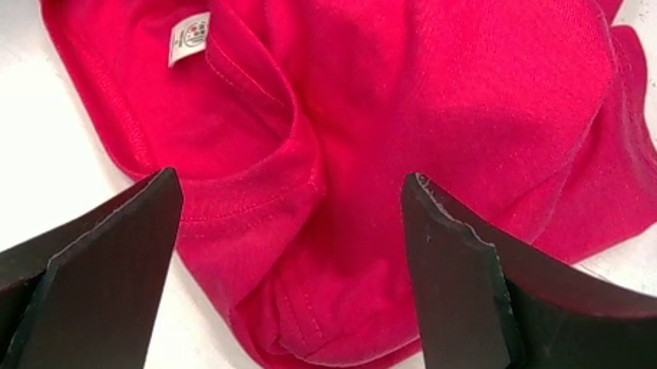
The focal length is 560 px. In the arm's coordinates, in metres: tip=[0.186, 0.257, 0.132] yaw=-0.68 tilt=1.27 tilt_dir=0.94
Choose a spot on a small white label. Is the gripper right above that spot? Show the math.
Small white label: pixel (190, 33)
Going straight down, the gripper lands at: (337, 244)
Gap right in the image ≈ -0.076 m
Gap up in the image ≈ 0.110 m
Image right, in the arm's axes = (cos(yaw), sin(yaw)) = (cos(-0.68), sin(-0.68)) = (0.778, -0.629)
Image up, in the arm's axes = (-sin(yaw), cos(yaw)) = (0.629, 0.778)
Move = gap right * image right + gap up * image up = -0.076 * (0.778, -0.629) + 0.110 * (0.629, 0.778) = (0.010, 0.133) m
Goal = tip + move = (0.186, 0.257) + (0.010, 0.133) = (0.196, 0.390) m
Distance to move = sqrt(0.010^2 + 0.133^2) = 0.133 m
Lined up (within 0.02 m)? 0.133 >= 0.02, so no
